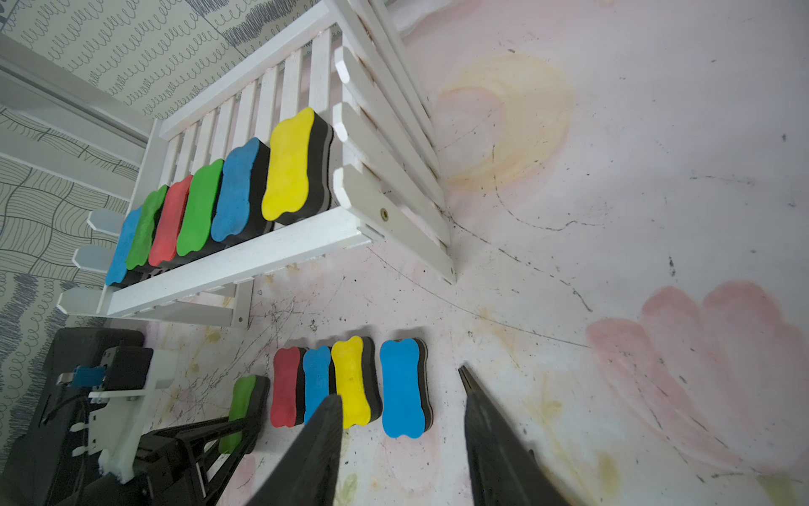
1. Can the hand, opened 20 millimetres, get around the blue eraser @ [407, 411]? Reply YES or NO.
NO.
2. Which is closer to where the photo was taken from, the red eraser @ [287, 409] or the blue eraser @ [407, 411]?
The blue eraser.
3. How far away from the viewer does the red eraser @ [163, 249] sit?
218 millimetres.
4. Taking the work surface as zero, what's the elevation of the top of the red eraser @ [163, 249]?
152 millimetres.
